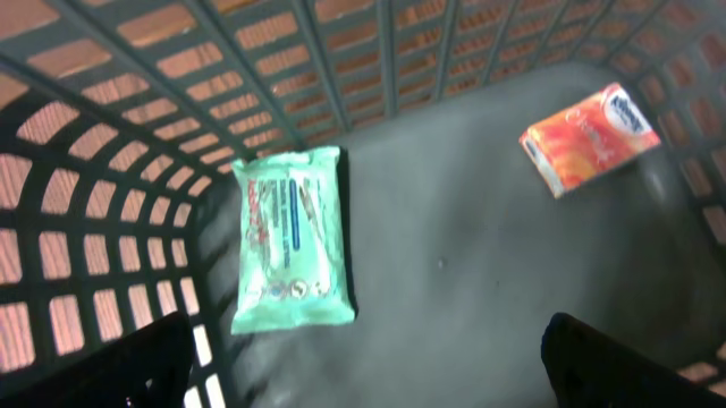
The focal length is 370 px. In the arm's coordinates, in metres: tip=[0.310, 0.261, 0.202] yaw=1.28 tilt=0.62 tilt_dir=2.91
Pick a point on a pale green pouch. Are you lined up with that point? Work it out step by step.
Pale green pouch: pixel (293, 289)
Spot straight below the gripper: (374, 288)
Error right in the image ≈ -0.056 m
Error up in the image ≈ 0.000 m
Image right, in the arm's axes = (cos(yaw), sin(yaw)) = (cos(1.28), sin(1.28)) = (0.287, 0.958)
Image up, in the arm's axes = (-sin(yaw), cos(yaw)) = (-0.958, 0.287)
Move = error right * image right + error up * image up = -0.056 * (0.287, 0.958) + 0.000 * (-0.958, 0.287) = (-0.016, -0.054) m
Goal = tip + move = (0.310, 0.261) + (-0.016, -0.054) = (0.294, 0.207) m
Distance to move = sqrt((-0.016)^2 + (-0.054)^2) = 0.056 m
Lined up (within 0.02 m)? 0.056 >= 0.02, so no
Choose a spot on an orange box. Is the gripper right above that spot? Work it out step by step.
Orange box: pixel (598, 134)
Spot straight below the gripper: (374, 288)
Error right in the image ≈ 0.153 m
Error up in the image ≈ 0.107 m
Image right, in the arm's axes = (cos(yaw), sin(yaw)) = (cos(1.28), sin(1.28)) = (0.287, 0.958)
Image up, in the arm's axes = (-sin(yaw), cos(yaw)) = (-0.958, 0.287)
Move = error right * image right + error up * image up = 0.153 * (0.287, 0.958) + 0.107 * (-0.958, 0.287) = (-0.059, 0.177) m
Goal = tip + move = (0.310, 0.261) + (-0.059, 0.177) = (0.251, 0.438) m
Distance to move = sqrt((-0.059)^2 + 0.177^2) = 0.187 m
Lined up (within 0.02 m)? 0.187 >= 0.02, so no
